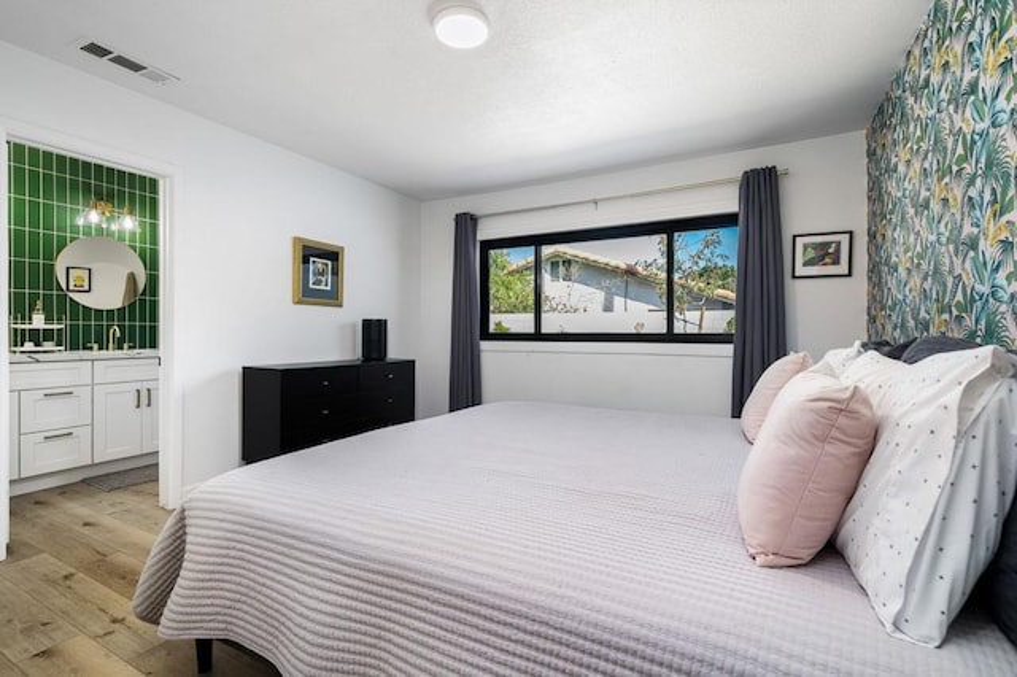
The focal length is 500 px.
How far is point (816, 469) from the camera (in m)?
0.994
